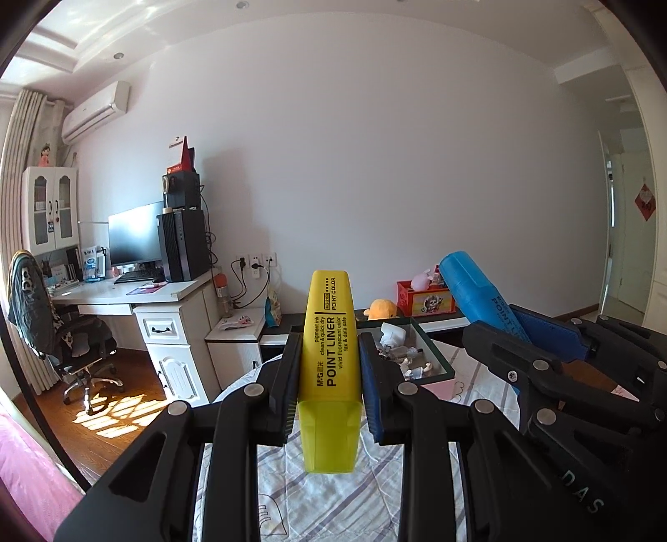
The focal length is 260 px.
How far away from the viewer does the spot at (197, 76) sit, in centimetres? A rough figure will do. About 122cm.
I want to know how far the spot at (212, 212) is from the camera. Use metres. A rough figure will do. About 1.43m.
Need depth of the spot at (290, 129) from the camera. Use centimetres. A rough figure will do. About 135cm.
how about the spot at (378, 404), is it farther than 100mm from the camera Nope.
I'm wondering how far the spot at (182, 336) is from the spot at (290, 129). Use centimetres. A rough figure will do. About 128cm.
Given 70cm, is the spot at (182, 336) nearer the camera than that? Nope.
